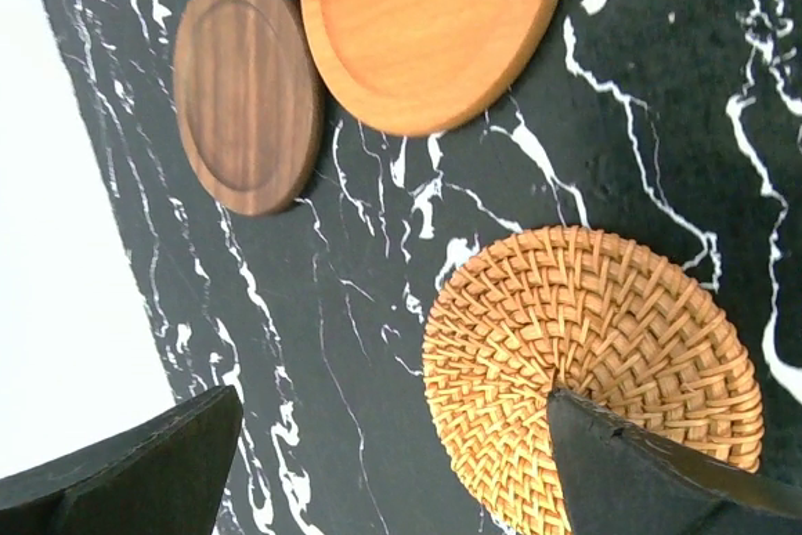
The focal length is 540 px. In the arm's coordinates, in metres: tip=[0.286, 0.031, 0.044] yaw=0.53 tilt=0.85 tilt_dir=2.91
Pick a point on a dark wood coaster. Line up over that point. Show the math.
Dark wood coaster: at (249, 101)
Where the gripper would land: (447, 368)
Error right in the picture: about -0.098 m
Error up in the picture: about 0.080 m
Picture right, in the arm's axes = (cos(yaw), sin(yaw)) = (cos(0.53), sin(0.53)) = (0.863, 0.506)
Picture up, in the arm's axes = (-sin(yaw), cos(yaw)) = (-0.506, 0.863)
Move = error right * picture right + error up * picture up = -0.098 * (0.863, 0.506) + 0.080 * (-0.506, 0.863) = (-0.125, 0.019) m
New position = tip + move = (0.286, 0.031) + (-0.125, 0.019) = (0.161, 0.050) m
Length of the move = sqrt((-0.125)^2 + 0.019^2) = 0.126 m
Already lined up (within 0.02 m)? 0.126 >= 0.02, so no
